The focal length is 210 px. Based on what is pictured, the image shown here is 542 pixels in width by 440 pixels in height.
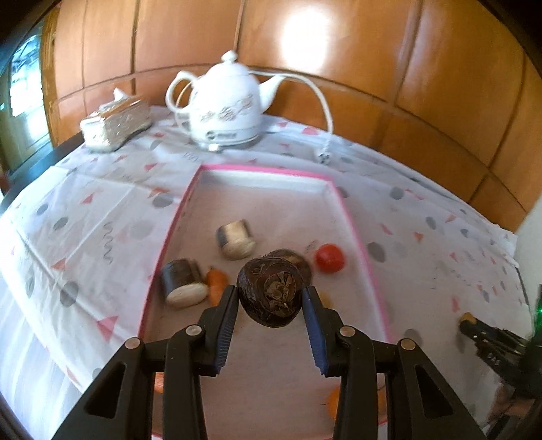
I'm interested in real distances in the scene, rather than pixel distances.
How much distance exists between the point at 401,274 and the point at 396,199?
186 millimetres

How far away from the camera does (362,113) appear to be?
0.393m

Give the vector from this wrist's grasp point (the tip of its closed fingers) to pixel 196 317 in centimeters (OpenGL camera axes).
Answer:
(-5.9, -3.2, -2.3)

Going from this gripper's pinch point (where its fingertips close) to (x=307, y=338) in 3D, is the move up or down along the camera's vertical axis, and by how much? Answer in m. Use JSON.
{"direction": "down", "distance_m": 0.050}

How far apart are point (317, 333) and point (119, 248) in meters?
0.216

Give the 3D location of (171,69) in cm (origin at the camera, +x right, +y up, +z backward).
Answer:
(-28.0, 47.6, -40.0)

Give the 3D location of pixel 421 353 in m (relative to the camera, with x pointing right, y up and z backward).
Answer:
(0.057, -0.044, -0.053)

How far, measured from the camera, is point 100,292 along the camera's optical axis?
0.146 metres

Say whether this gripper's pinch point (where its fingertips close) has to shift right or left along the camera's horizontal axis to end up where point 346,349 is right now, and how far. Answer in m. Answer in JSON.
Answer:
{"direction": "right", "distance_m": 0.029}

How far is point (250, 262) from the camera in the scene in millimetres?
124

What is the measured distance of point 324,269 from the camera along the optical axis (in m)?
0.194

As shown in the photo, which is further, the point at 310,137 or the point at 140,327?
the point at 310,137

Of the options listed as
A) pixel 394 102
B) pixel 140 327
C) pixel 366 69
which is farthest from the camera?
pixel 394 102

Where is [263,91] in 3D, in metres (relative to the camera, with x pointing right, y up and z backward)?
(-0.012, 0.274, -0.325)

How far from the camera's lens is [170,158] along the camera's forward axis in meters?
0.317

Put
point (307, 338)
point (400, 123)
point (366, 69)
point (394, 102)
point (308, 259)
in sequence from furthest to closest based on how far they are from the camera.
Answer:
1. point (400, 123)
2. point (394, 102)
3. point (366, 69)
4. point (308, 259)
5. point (307, 338)

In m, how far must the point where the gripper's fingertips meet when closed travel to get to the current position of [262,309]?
0.023

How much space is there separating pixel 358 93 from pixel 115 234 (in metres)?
0.533

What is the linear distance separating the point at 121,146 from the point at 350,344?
529 millimetres

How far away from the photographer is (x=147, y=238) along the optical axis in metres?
0.204

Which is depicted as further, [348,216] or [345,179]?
[345,179]

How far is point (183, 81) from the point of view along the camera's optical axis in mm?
428

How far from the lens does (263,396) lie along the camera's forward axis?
0.118m

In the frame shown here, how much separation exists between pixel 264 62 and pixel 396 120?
13.49 inches

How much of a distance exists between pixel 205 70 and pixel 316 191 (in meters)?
0.454

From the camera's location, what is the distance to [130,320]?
0.454 feet

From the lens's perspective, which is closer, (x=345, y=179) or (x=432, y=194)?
(x=345, y=179)
